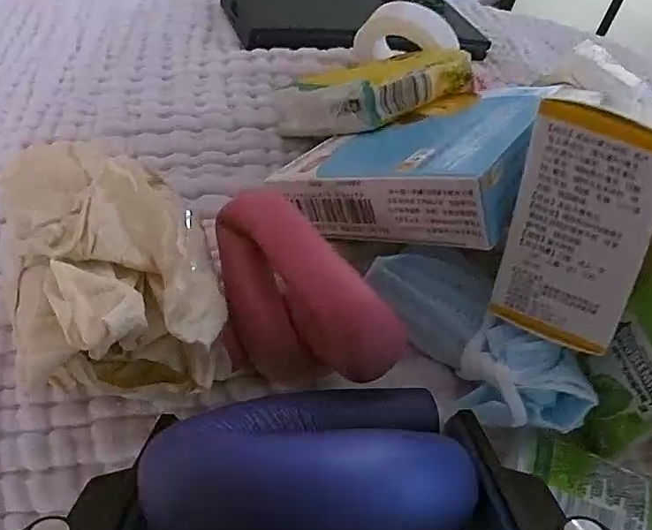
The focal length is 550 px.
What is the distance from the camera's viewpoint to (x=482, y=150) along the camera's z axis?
0.146 metres

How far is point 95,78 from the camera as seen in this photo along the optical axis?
0.231m

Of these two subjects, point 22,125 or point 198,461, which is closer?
point 198,461

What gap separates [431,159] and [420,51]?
99mm

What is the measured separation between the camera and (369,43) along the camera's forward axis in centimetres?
25.1

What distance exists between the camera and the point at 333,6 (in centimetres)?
30.1

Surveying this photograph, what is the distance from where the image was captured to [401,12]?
9.36 inches

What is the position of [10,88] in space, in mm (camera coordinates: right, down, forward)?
(-147, -85, 217)

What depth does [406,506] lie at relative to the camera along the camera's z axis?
80mm

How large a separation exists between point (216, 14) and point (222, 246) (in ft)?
0.698

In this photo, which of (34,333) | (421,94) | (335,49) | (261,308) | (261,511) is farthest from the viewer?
(335,49)

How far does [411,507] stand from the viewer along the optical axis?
0.265ft

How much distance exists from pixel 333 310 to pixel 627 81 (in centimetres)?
28.3

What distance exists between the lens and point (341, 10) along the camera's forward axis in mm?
299

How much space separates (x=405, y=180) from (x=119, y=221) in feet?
0.244

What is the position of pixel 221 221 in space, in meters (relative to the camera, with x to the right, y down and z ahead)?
(-0.027, -0.011, 0.139)

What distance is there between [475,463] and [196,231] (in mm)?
80

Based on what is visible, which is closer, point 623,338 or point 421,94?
point 623,338

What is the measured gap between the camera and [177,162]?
0.203m

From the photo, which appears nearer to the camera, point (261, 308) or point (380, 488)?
point (380, 488)

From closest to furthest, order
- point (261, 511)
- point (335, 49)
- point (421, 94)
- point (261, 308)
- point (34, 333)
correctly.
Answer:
point (261, 511) < point (34, 333) < point (261, 308) < point (421, 94) < point (335, 49)

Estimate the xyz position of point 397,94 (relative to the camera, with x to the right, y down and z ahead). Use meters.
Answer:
(0.026, -0.062, 0.191)

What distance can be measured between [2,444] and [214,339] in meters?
0.068
